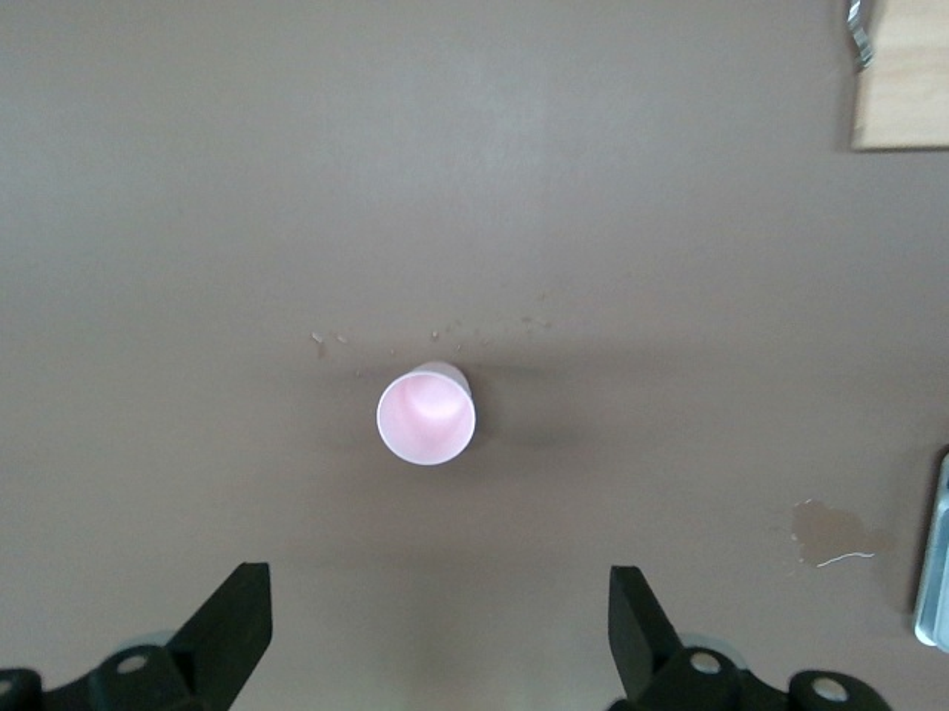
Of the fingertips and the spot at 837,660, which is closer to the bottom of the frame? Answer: The spot at 837,660.
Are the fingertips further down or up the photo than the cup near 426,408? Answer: Down.
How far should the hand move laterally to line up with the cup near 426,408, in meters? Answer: Left: 0.037 m.
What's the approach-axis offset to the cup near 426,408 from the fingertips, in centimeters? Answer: 34.7 cm.
